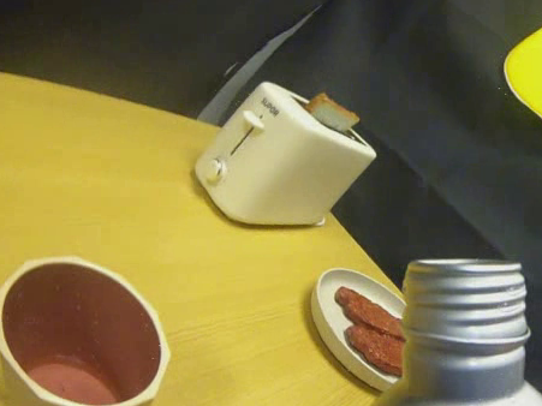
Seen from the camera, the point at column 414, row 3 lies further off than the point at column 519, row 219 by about 21.4 cm.
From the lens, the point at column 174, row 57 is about 87.0 cm away.
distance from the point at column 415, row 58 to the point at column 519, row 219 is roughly 44.8 cm
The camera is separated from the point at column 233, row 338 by 31.9 cm.
